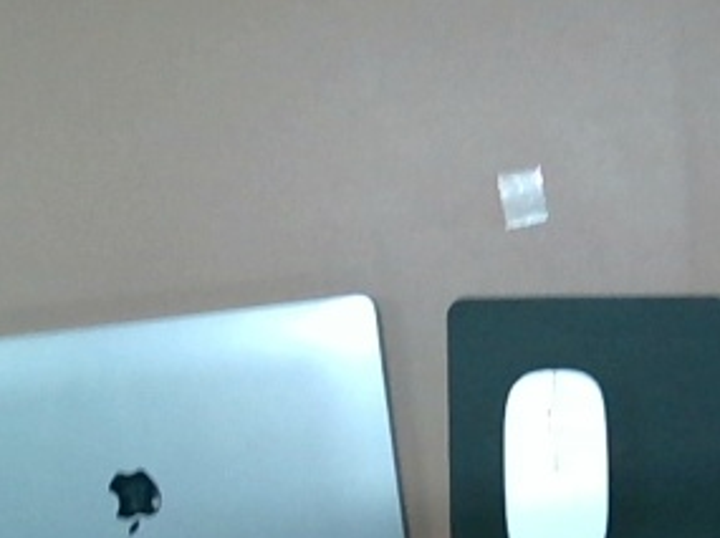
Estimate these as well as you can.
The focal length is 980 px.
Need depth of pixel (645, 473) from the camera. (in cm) about 54.8 cm
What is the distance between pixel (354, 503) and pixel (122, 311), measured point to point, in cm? about 17.8 cm
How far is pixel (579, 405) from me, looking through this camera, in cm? about 55.0 cm
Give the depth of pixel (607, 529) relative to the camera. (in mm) about 551 mm
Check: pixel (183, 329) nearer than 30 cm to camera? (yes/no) no
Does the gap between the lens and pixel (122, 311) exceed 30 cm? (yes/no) yes
